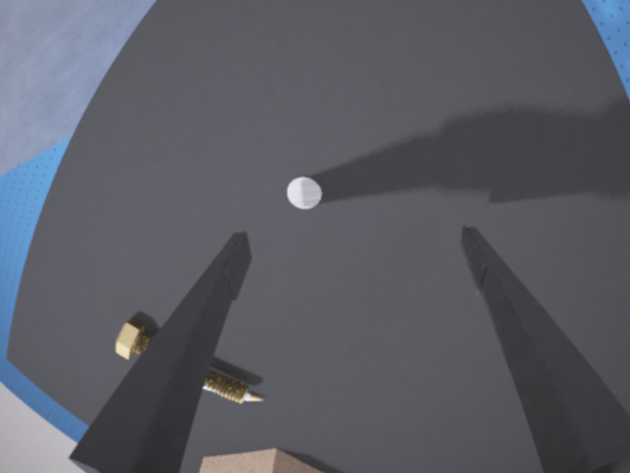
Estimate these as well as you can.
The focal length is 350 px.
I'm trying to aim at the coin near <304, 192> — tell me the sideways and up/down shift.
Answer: left 1.1 inches, up 0.2 inches
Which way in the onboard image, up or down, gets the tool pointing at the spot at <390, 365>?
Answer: down
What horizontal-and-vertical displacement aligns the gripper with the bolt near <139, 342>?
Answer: left 6.9 inches, down 4.8 inches
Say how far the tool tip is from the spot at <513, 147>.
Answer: about 4.0 inches
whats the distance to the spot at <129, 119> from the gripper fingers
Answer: about 5.9 inches
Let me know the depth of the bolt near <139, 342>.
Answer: about 9.3 inches
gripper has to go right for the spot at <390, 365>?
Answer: yes
